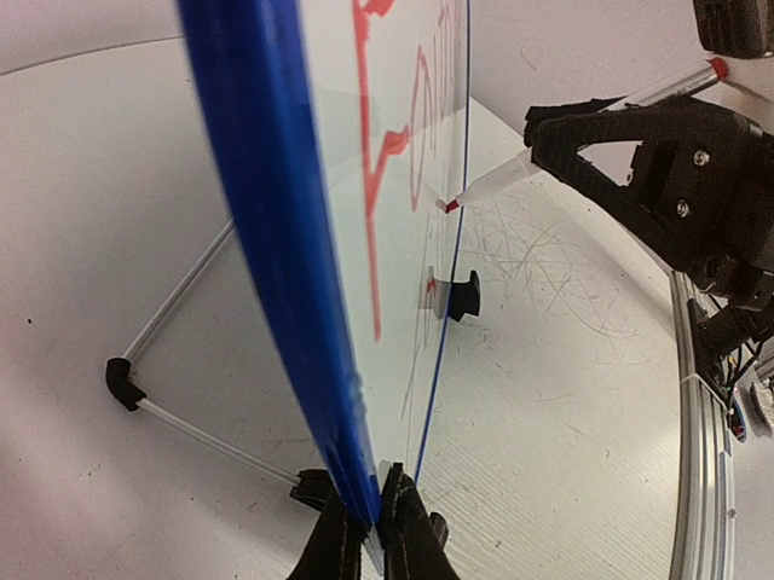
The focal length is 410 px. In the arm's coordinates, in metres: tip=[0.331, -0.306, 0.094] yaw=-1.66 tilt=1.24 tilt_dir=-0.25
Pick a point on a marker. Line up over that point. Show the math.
Marker: pixel (705, 73)
Going straight down, the gripper lands at: (288, 533)
Error right in the image ≈ 0.081 m
Error up in the image ≈ 0.106 m
Image right, in the arm's axes = (cos(yaw), sin(yaw)) = (cos(-1.66), sin(-1.66)) = (-0.089, -0.996)
Image up, in the arm's axes = (-sin(yaw), cos(yaw)) = (0.996, -0.089)
Move = error right × image right + error up × image up = 0.081 × (-0.089, -0.996) + 0.106 × (0.996, -0.089) = (0.098, -0.090) m
Target = tip + move = (0.331, -0.306) + (0.098, -0.090) = (0.429, -0.396) m
Distance to move = √(0.098² + (-0.090)²) = 0.133 m
Lined up to begin with (within 0.02 m)? 0.133 ≥ 0.02, so no
